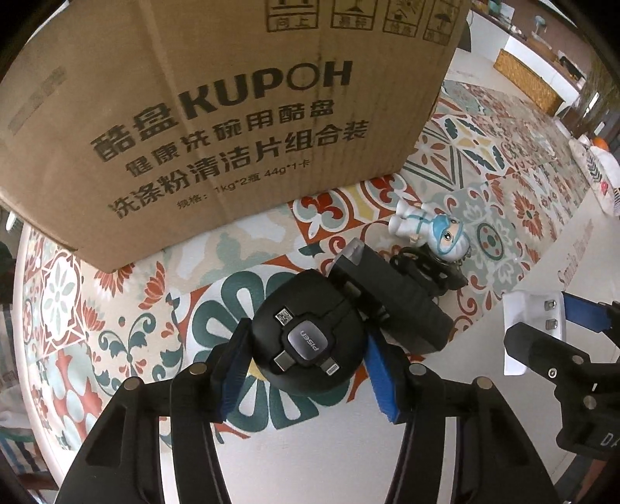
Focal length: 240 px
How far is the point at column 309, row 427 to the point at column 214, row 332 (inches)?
about 3.0 inches
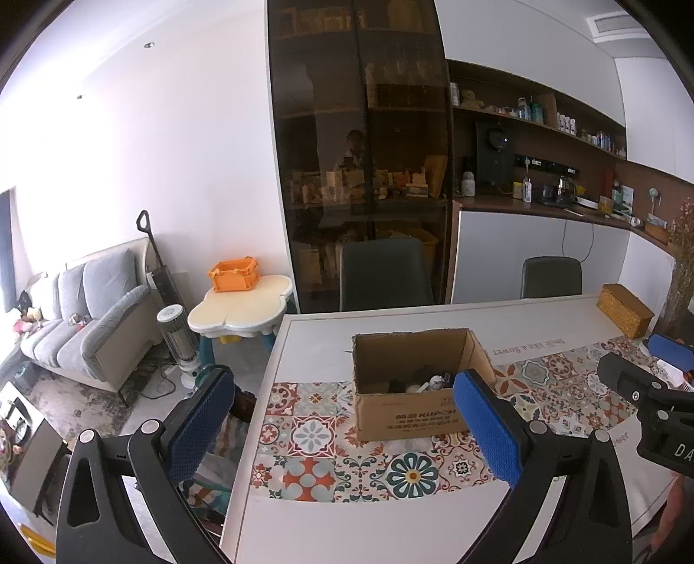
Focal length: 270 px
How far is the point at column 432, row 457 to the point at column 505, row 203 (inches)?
about 51.8 inches
